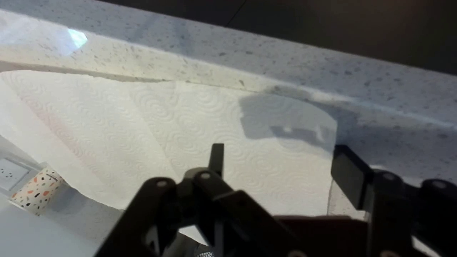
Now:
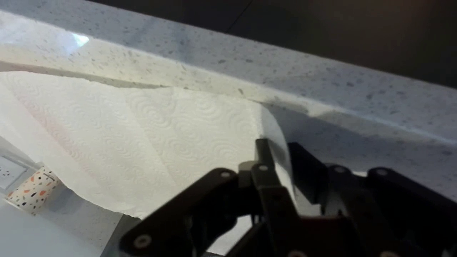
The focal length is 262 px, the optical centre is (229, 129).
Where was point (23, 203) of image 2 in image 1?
[27, 204]
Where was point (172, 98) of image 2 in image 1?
[175, 92]
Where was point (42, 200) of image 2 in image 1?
[45, 200]
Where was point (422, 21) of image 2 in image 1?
[418, 11]
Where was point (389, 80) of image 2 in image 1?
[386, 67]
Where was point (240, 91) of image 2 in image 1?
[240, 83]
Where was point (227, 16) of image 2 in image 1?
[226, 11]
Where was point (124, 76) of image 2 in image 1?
[126, 71]
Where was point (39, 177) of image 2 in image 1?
[42, 178]
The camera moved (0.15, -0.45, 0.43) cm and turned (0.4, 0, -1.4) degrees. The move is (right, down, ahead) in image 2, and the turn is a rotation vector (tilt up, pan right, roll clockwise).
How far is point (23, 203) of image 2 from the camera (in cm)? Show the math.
Match in image 1: (27, 204)
Lens distortion: small
Without the rotation = (27, 204) rotated by (-0.4, 0, 1.4) degrees = (25, 201)
Parallax in x = 25 - 23 = 2 px, too small to triangulate
Depth by eye ~ 66.9 cm
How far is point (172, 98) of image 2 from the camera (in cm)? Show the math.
Match in image 1: (175, 92)
Lens distortion: small
Without the rotation = (175, 92) rotated by (-0.4, 0, 1.4) degrees = (176, 93)
Parallax in y = 93 - 98 = -5 px, too small to triangulate
Depth by eye ~ 18.1 cm
